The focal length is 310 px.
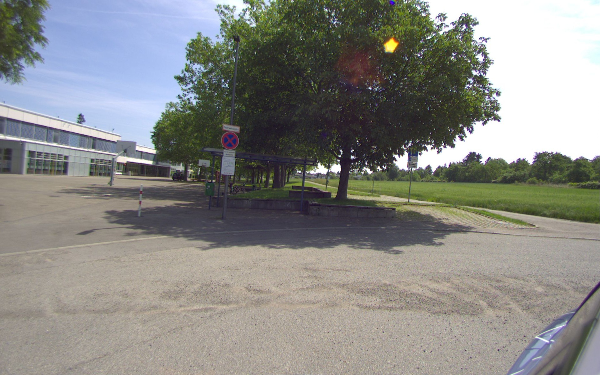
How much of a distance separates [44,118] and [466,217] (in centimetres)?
5298

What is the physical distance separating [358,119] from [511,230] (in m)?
6.68

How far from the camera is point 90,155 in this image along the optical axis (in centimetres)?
4643

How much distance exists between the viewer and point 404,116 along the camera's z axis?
1122cm

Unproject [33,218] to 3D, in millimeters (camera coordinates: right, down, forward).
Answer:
(-7255, 922, 8564)

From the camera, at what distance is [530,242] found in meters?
8.66

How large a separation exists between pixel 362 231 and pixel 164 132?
1969 inches

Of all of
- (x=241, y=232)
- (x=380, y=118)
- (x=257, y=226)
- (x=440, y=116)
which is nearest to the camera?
(x=241, y=232)

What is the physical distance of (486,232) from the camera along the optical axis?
10375 millimetres

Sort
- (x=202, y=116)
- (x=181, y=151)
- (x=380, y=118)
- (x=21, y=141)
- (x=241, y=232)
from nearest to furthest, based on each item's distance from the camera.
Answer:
(x=241, y=232)
(x=380, y=118)
(x=202, y=116)
(x=21, y=141)
(x=181, y=151)

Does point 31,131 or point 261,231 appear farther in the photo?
point 31,131

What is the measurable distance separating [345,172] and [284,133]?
414cm

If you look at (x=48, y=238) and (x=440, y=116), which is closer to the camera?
(x=48, y=238)

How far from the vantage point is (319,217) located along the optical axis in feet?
40.6

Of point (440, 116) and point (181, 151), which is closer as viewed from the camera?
point (440, 116)

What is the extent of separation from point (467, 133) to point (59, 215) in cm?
1593

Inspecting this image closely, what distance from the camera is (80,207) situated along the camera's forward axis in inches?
442

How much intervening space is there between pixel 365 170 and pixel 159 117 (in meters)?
48.1

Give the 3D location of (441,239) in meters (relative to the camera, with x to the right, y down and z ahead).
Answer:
(4.01, 1.48, 8.55)

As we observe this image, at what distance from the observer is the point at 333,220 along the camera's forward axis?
11590 millimetres

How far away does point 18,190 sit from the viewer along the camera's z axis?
16019mm

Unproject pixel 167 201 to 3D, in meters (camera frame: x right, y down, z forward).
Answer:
(-6.80, 0.88, 16.46)

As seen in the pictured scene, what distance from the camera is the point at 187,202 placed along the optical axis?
16.9 m
